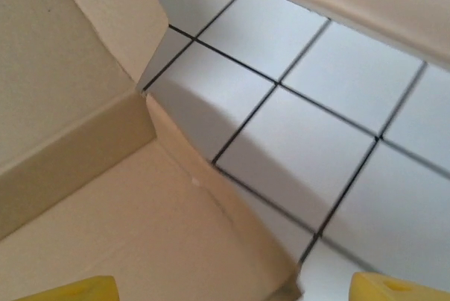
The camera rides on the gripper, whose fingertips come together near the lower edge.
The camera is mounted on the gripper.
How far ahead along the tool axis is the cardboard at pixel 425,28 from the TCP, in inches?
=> approximately 9.5 in
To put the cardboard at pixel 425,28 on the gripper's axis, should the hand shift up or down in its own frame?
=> up
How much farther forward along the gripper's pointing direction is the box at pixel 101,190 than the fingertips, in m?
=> approximately 0.144 m
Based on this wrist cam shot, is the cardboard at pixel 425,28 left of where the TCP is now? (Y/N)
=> N
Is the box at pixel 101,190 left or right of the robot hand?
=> left
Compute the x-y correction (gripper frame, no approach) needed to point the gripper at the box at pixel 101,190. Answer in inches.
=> 4.1 in left; 1.7 in down
